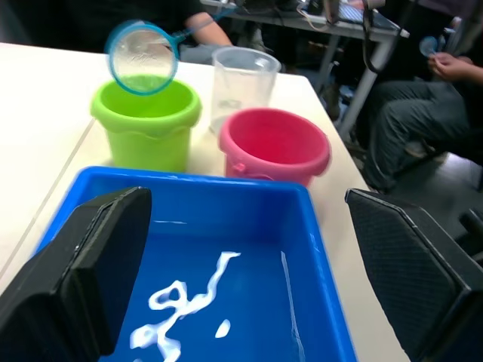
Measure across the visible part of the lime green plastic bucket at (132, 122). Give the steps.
Physical size ≈ 8.7 cm
Edges: (98, 120), (191, 127)
Apparent size = √((191 − 98)² + (127 − 120)²) = 93 px
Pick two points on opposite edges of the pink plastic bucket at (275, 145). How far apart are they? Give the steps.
Physical size ≈ 10.6 cm
Edges: (220, 139), (330, 152)
Apparent size = √((330 − 220)² + (152 − 139)²) = 111 px
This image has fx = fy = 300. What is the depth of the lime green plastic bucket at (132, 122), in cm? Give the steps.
Depth = focal length × physical size ÷ apparent size = 300 × 8.7 ÷ 93 = 28.1 cm
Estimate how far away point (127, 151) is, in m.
0.29
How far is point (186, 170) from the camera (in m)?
0.35
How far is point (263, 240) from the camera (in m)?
0.28
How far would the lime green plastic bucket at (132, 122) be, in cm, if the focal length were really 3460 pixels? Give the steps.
Depth = focal length × physical size ÷ apparent size = 3460 × 8.7 ÷ 93 = 323.7 cm
